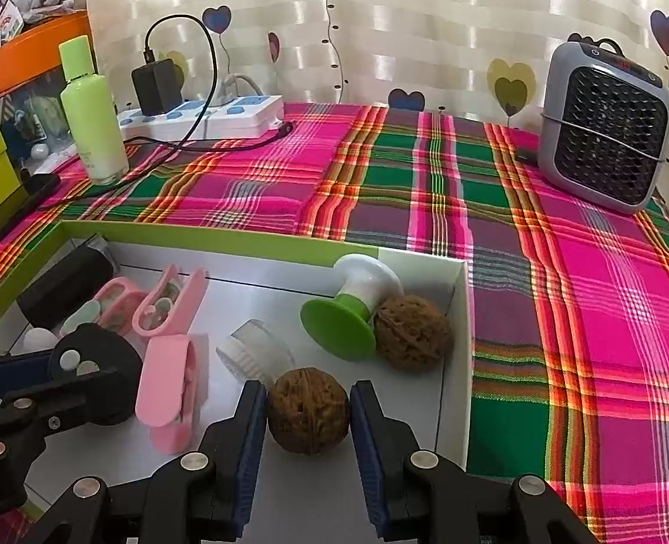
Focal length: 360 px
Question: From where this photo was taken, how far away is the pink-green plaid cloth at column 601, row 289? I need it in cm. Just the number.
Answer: 17.9

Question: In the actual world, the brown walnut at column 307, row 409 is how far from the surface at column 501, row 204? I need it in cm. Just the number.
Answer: 21.1

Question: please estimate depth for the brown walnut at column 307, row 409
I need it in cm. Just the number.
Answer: 10.7

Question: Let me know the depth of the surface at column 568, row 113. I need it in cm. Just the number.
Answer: 22.0

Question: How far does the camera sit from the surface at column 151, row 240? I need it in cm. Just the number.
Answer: 17.6

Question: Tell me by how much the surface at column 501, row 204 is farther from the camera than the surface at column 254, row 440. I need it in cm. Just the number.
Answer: 15.6

